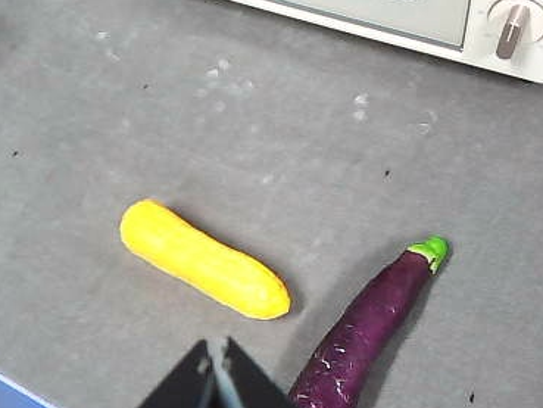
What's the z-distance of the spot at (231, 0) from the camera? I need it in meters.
About 0.584 m.

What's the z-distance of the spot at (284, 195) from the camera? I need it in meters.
About 0.481 m.

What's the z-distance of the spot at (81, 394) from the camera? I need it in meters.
About 0.424 m.

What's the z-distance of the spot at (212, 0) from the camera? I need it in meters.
About 0.588 m.

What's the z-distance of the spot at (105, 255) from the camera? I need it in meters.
About 0.473 m.

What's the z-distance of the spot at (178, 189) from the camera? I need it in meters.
About 0.495 m.

